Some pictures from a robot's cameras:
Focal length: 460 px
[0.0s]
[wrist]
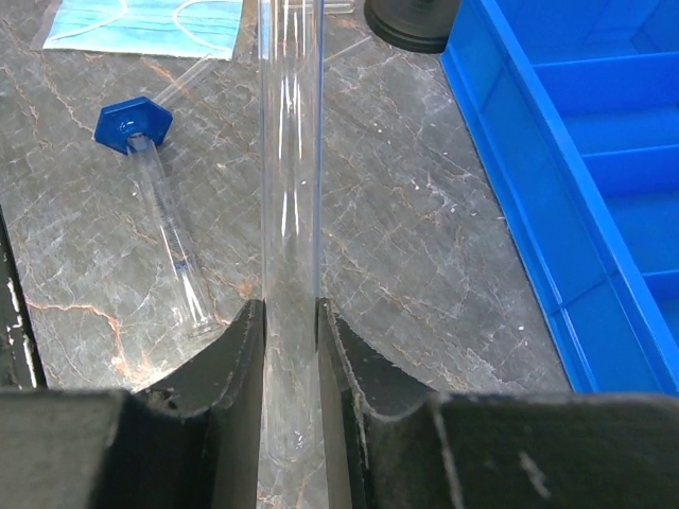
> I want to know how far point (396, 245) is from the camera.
33.3 cm.
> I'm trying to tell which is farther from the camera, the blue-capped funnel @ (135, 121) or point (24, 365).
The blue-capped funnel @ (135, 121).
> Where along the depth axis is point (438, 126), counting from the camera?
38.7 cm.
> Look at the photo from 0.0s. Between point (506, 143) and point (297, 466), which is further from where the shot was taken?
Point (506, 143).
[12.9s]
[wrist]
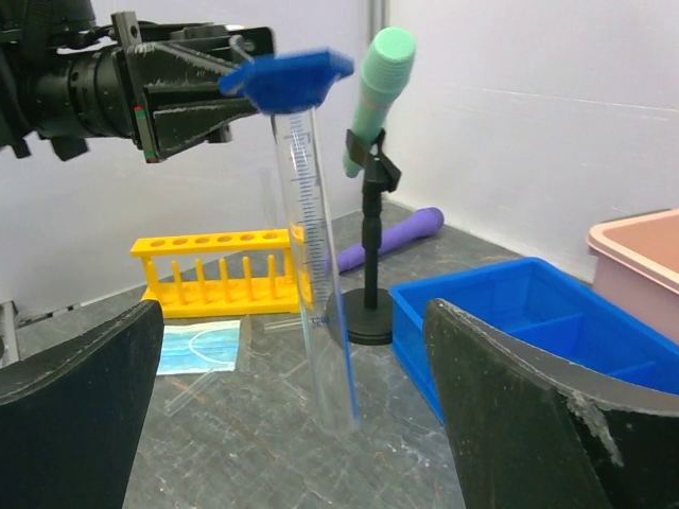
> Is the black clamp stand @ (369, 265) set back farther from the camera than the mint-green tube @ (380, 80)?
Yes.
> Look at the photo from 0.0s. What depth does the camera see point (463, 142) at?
38.2 cm.
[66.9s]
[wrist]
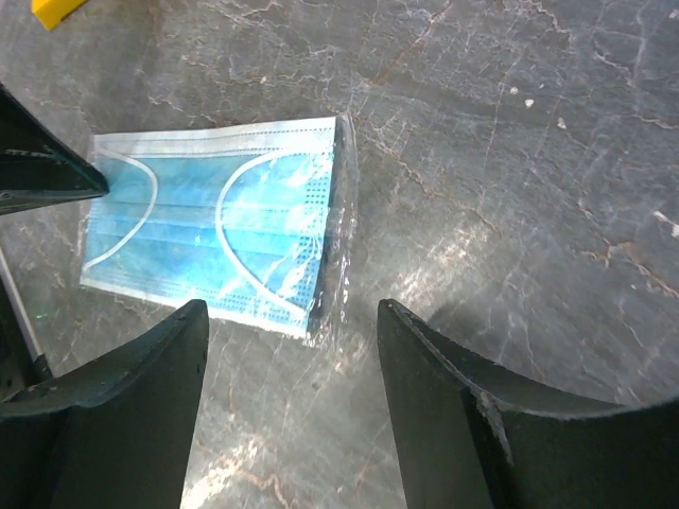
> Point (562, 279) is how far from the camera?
15.7 cm.
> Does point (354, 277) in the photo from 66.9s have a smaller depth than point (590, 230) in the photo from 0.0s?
Yes.
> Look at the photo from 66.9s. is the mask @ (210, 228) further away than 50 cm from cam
No.
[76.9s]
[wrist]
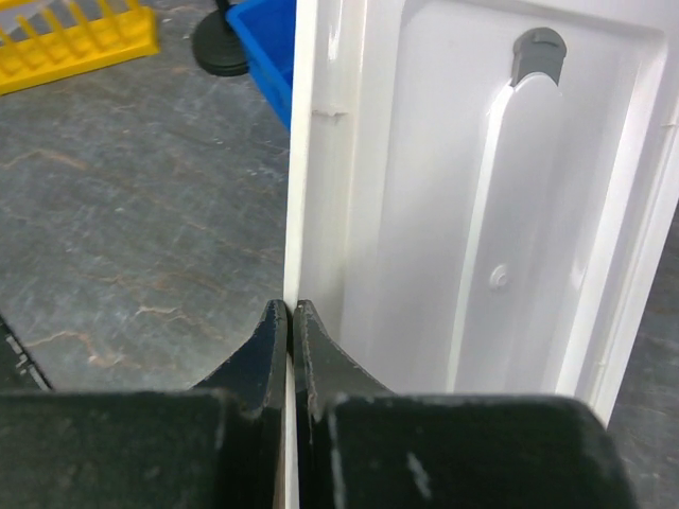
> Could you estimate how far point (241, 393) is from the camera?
7.4 cm.
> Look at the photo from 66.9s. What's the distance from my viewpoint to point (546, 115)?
16.3 cm.
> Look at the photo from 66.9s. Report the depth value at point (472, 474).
7.2 cm.
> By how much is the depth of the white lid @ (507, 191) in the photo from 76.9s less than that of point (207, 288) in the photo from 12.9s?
48.1 cm.
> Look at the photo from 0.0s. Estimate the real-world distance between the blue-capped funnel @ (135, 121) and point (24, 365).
17.8 cm.
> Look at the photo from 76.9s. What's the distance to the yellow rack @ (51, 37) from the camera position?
56.7 cm.
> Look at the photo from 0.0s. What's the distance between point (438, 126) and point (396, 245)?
12.0 cm.
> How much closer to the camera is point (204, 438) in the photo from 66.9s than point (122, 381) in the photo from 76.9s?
18.6 cm.
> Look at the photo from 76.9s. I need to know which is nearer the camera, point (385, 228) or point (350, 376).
Point (350, 376).
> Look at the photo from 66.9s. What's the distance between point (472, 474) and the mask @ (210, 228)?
18.5 cm.
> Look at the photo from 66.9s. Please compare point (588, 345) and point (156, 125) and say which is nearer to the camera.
Point (588, 345).
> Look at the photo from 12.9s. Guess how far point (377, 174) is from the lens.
48.2 cm.
